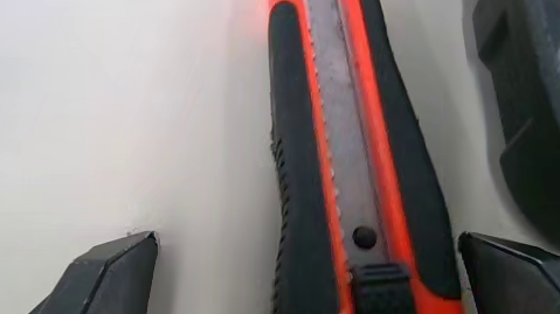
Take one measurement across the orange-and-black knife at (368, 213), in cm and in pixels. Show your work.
True size ≈ 3.3 cm
Edges: (281, 215), (446, 213)
Apparent size = √((446 − 281)² + (215 − 213)²) = 165 px
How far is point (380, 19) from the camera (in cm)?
11.2
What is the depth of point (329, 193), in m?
0.09
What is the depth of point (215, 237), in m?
0.10
